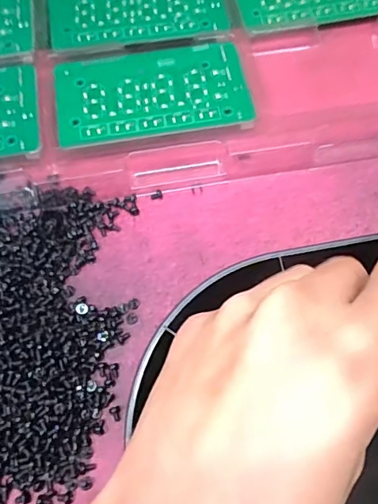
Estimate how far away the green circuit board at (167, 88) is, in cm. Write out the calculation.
Edges: (55, 107), (246, 81)
Real size ≈ 10.9 cm
Size in pixels = √((246 − 55)² + (107 − 81)²) = 193 px
Focal length ≈ 500 px
Distance = focal length × real size ÷ size in pixels = 500 × 10.9 ÷ 193 = 28.2 cm
